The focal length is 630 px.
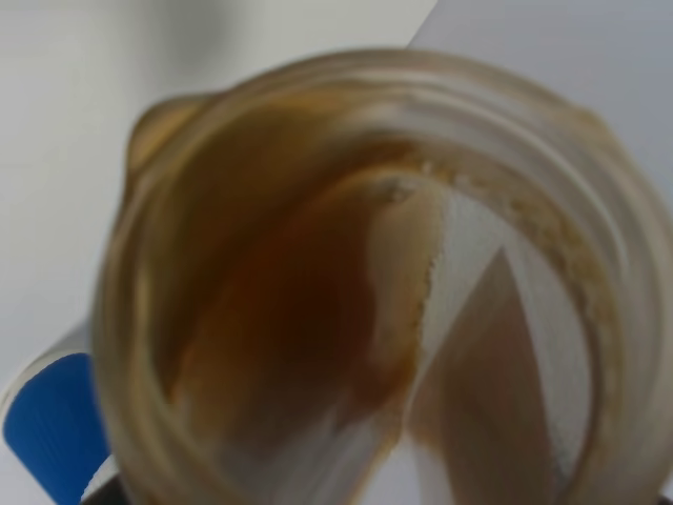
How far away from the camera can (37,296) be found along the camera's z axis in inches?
10.59

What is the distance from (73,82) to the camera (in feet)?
0.733

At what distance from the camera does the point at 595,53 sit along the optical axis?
540 millimetres

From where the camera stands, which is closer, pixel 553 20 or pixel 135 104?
pixel 135 104

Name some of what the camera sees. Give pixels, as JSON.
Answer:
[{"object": "blue-banded white paper cup", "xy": [52, 421]}]

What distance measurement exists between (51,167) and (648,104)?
46.6 cm

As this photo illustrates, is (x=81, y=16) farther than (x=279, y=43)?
No

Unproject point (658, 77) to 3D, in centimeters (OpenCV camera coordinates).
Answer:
(26.6, -14.7, 52.3)

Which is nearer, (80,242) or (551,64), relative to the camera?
(80,242)

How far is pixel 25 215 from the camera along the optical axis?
24.0 centimetres

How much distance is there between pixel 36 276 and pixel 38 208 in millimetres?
34

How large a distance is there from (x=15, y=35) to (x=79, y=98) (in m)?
0.040

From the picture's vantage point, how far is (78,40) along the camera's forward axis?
214mm

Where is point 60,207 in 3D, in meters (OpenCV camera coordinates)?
(-0.109, -0.019, 0.254)

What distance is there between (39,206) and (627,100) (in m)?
0.461

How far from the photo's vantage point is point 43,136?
22.6 centimetres

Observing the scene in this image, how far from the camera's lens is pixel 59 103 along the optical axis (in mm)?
224

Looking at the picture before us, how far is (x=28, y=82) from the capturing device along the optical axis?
8.12 inches
